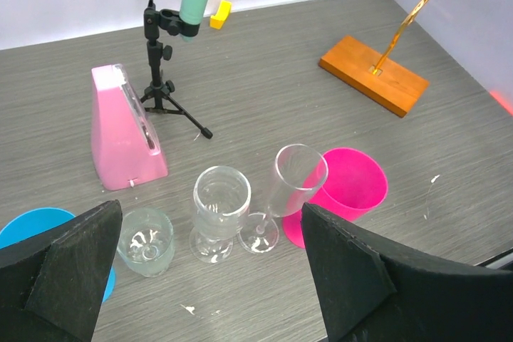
Prompt: From the camera's view, which way should the gripper move to get away from the short tumbler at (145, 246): right or left? Return JSON.
Response: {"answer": "right"}

Prompt: If the robot clears objects from right to left in the image, which does it pick first, the short tumbler or the pink cup? Return JSON.
Response: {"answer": "the pink cup"}

Prompt: If one sentence says the pink cup is not left of centre and another says the pink cup is not right of centre, which sentence is correct, the second or the first? Return JSON.
Response: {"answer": "the first"}

Prompt: Which way, right or left, is the correct direction to pan the camera to centre the pink wedge-shaped box at (128, 157)? Return JSON.
Response: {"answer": "left"}

